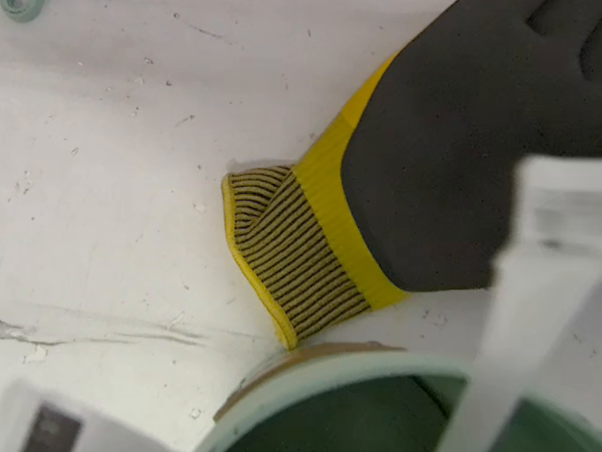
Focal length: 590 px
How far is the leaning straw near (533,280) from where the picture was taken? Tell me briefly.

The distance from the camera to the leaning straw near (533,280) is 3.5 inches.

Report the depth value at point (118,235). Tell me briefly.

The distance between the lens and point (118,235) is 10.6 inches.

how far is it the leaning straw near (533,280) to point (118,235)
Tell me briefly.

Straight-line distance, the leaning straw near (533,280) to point (118,235): 8.5 inches.

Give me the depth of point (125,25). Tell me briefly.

The camera sees point (125,25) at a depth of 11.3 inches.

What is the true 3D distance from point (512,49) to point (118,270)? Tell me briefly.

Taking depth into account, point (512,49) and point (118,270) are 7.7 inches apart.

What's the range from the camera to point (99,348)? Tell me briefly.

In camera coordinates, point (99,348) has a depth of 10.3 inches.

